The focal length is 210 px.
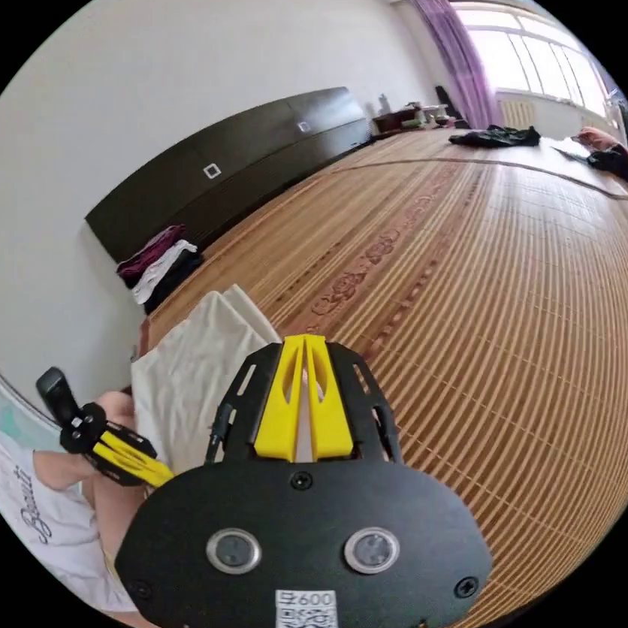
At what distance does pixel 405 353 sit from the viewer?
10.07 inches

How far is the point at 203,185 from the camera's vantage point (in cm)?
115.3

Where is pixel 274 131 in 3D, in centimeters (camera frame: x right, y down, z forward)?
(-28.1, -139.5, 124.7)

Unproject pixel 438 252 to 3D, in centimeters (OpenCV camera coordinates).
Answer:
(22.7, -11.1, 33.9)

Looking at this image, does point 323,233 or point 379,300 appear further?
point 323,233

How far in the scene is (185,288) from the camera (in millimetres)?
796

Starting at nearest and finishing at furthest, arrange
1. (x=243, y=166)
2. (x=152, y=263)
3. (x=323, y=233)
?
1. (x=323, y=233)
2. (x=152, y=263)
3. (x=243, y=166)

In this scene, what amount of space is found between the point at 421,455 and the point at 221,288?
2.100 feet

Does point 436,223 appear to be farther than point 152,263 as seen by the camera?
No

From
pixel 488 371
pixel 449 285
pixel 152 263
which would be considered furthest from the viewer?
pixel 152 263

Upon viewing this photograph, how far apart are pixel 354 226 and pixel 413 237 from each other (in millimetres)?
173

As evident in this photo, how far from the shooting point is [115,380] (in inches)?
50.20

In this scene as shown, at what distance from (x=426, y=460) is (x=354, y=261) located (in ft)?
1.19

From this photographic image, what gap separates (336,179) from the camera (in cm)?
90.1

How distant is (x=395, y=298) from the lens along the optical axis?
0.32 meters

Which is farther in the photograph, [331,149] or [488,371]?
[331,149]

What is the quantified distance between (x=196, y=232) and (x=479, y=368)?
156.7 centimetres

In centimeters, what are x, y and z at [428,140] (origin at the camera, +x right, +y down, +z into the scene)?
(70.4, -102.8, 90.9)

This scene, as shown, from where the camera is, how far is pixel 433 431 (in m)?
0.18

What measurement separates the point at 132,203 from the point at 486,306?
1.72 meters

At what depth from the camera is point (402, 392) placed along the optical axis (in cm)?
22.6

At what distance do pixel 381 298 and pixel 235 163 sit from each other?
1.50m

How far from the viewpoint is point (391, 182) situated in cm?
61.9
